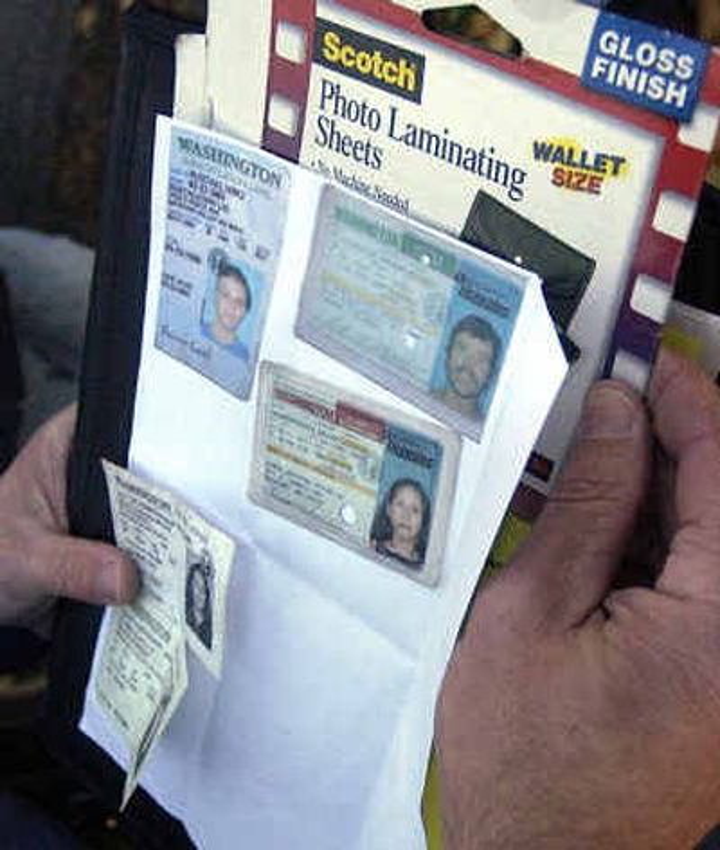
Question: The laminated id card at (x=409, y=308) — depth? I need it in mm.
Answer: about 678 mm

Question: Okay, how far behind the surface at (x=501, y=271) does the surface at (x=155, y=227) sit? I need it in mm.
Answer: about 114 mm

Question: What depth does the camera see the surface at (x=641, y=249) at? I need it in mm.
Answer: about 630 mm

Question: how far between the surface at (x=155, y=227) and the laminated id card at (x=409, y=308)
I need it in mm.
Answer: about 129 mm

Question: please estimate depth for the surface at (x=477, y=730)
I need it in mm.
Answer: about 681 mm

